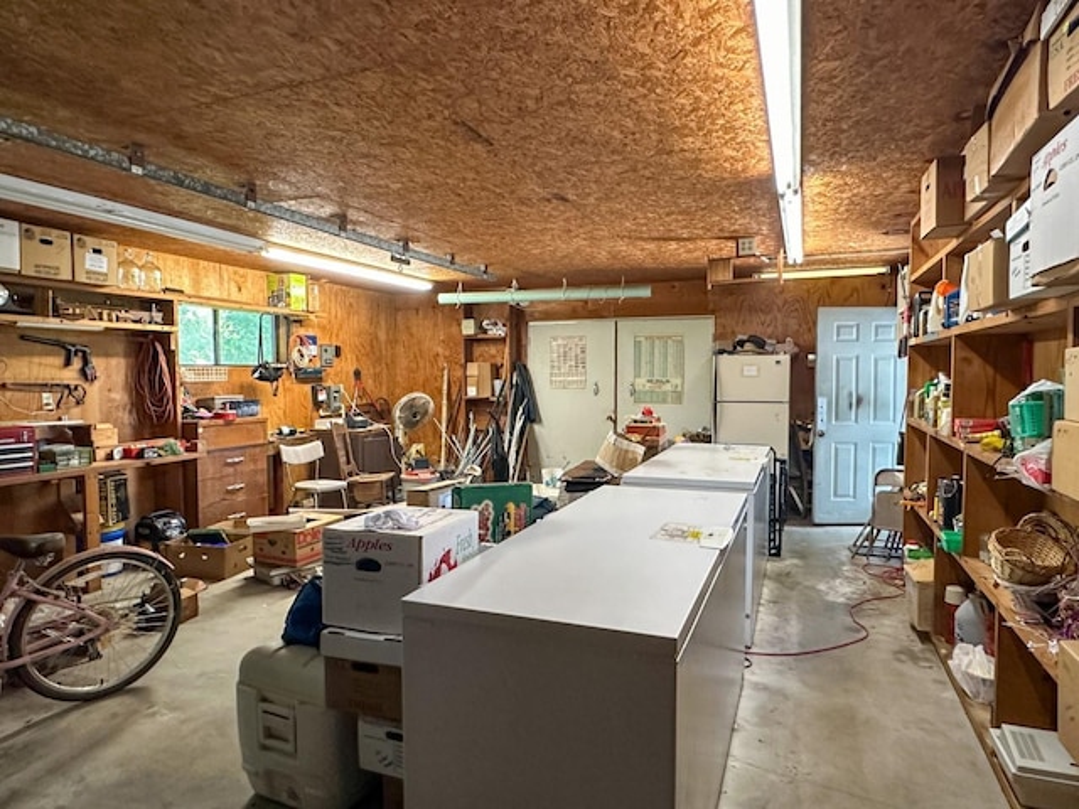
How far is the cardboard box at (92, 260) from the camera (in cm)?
423.4
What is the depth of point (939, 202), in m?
2.824
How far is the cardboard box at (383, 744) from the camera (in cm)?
191.2
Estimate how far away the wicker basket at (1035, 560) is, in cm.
225.6
